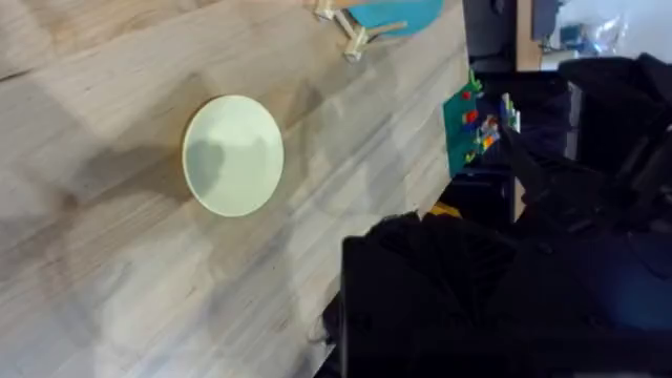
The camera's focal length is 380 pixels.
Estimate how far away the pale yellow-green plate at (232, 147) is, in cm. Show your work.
Real size ≈ 11.2 cm
Edges: (232, 96), (232, 215)
Apparent size = 215 - 96 = 119 px
Depth = focal length · real size / apparent size = 380 · 11.2 / 119 = 35.8 cm
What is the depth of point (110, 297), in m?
0.296
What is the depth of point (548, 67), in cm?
200.5
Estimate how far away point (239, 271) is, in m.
0.392
